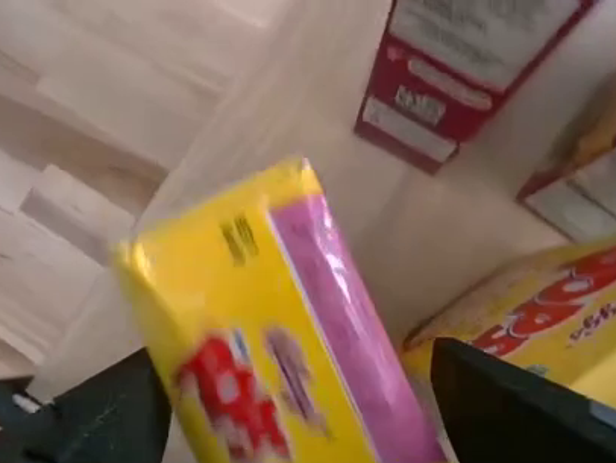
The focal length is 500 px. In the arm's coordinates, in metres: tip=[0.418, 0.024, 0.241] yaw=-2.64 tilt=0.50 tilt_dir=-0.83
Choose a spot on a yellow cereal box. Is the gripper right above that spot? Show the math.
Yellow cereal box: pixel (276, 357)
Spot straight below the gripper: (310, 358)
Gap right in the image ≈ -0.005 m
Gap up in the image ≈ 0.002 m
Image right, in the arm's axes = (cos(yaw), sin(yaw)) = (cos(-2.64), sin(-2.64)) = (-0.877, -0.481)
Image up, in the arm's axes = (-sin(yaw), cos(yaw)) = (0.481, -0.877)
Move = gap right * image right + gap up * image up = -0.005 * (-0.877, -0.481) + 0.002 * (0.481, -0.877) = (0.005, 0.001) m
Goal = tip + move = (0.418, 0.024) + (0.005, 0.001) = (0.423, 0.025) m
Distance to move = sqrt(0.005^2 + 0.001^2) = 0.005 m
Lined up (within 0.02 m)? 0.005 < 0.02, so yes
